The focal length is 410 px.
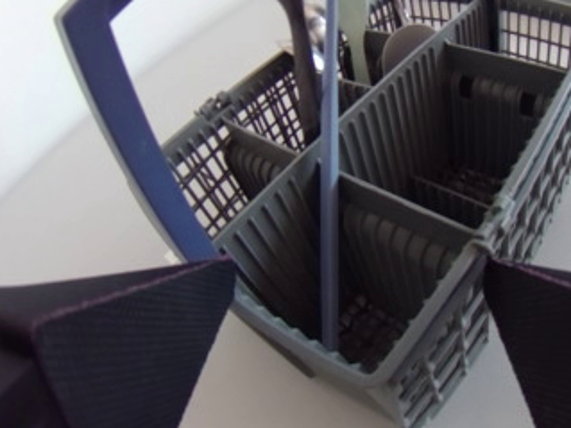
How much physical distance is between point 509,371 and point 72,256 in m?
0.376

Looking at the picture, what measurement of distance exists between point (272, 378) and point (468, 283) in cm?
14.8

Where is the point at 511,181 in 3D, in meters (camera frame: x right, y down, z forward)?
(0.073, -0.009, 0.118)

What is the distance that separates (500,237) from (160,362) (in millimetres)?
106

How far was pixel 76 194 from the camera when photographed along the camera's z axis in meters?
0.435

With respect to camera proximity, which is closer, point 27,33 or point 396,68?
point 396,68

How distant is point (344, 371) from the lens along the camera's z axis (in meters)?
0.108

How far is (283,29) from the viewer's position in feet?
1.735

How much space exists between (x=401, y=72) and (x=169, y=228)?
5.15 inches

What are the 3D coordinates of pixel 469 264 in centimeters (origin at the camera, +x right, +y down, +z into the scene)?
(5.3, 1.6, 11.0)

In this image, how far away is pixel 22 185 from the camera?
514mm

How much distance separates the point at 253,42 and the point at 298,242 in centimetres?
44.0

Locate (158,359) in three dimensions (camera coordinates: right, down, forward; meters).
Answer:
(-0.026, 0.029, 0.075)

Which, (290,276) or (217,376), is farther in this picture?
(217,376)

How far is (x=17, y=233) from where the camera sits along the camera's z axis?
1.425 feet

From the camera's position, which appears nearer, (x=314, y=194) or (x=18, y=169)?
(x=314, y=194)

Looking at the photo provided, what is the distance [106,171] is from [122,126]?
15.16 inches

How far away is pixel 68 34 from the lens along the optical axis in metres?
0.076

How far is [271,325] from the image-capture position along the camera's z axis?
0.130 metres

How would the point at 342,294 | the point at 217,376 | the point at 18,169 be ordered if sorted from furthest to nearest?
the point at 18,169
the point at 217,376
the point at 342,294

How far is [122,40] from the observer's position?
567 millimetres

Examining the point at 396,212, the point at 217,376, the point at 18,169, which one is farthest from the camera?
the point at 18,169

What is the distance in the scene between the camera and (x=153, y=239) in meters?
0.337
